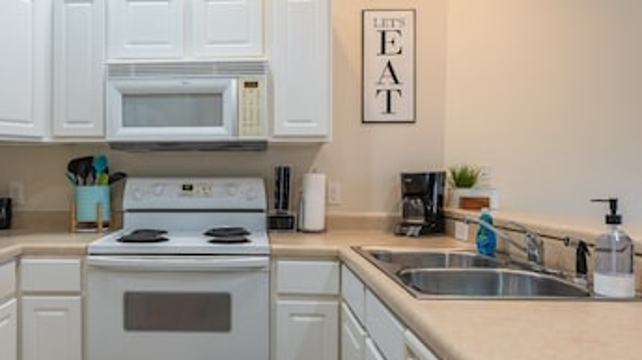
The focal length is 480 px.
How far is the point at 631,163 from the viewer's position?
283cm

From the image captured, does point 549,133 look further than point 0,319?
Yes

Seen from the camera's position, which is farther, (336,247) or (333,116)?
(333,116)

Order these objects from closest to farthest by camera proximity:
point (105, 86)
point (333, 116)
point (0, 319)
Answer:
point (0, 319) < point (105, 86) < point (333, 116)

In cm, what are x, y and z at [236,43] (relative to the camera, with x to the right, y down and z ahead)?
(-42, -65, 227)

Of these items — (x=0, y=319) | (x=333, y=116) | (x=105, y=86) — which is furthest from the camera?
(x=333, y=116)

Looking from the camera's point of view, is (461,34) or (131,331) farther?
(461,34)

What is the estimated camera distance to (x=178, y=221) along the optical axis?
7.81 ft

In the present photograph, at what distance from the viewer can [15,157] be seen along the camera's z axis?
2402 millimetres

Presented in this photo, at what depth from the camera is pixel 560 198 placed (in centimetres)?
280

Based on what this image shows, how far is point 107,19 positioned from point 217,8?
540 mm

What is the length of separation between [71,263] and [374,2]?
200 centimetres

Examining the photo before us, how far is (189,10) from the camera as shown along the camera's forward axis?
2235 millimetres

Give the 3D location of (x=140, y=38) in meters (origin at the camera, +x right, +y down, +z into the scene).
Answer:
(-0.88, -0.69, 2.21)

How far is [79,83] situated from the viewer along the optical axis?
86.5 inches

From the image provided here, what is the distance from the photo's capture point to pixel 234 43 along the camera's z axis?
2265 mm

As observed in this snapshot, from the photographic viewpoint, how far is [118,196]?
2.45 meters

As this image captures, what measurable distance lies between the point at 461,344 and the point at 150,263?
1367 millimetres

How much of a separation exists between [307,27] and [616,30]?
1.68m

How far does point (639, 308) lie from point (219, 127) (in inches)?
63.4

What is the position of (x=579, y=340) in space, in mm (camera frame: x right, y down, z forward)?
(426, 272, 913)

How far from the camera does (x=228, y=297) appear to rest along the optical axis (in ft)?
6.33

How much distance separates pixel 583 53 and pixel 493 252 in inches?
58.4
